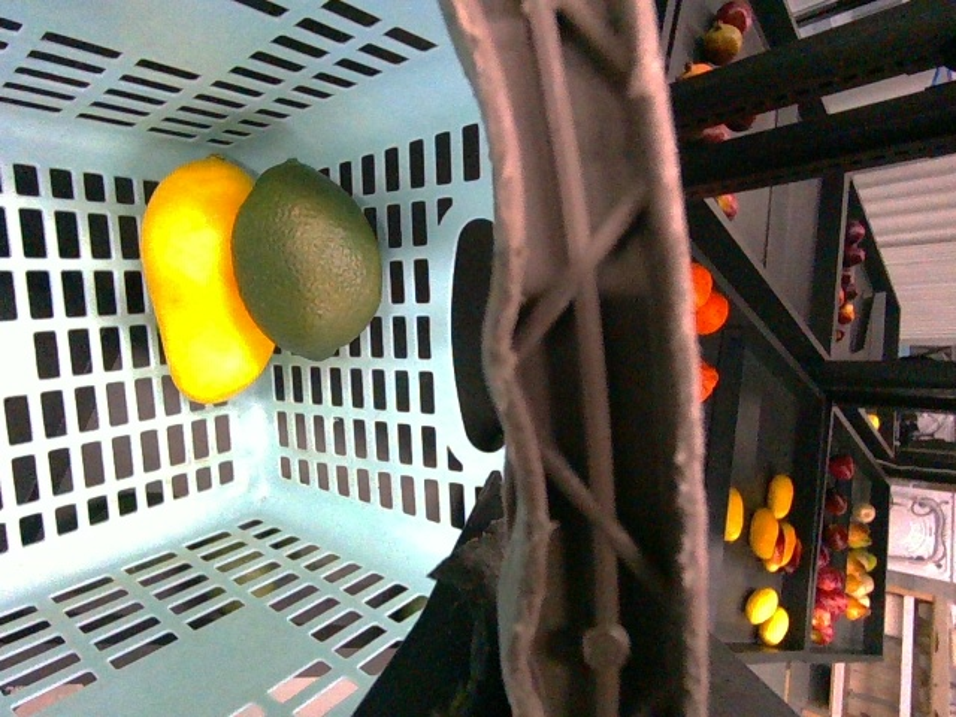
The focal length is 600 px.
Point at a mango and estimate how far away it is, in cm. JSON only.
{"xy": [202, 284], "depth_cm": 25.4}
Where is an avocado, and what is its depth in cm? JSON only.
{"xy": [308, 256], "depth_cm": 24.8}
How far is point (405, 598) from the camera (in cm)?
26.3
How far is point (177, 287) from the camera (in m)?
0.252
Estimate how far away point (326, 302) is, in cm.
25.3
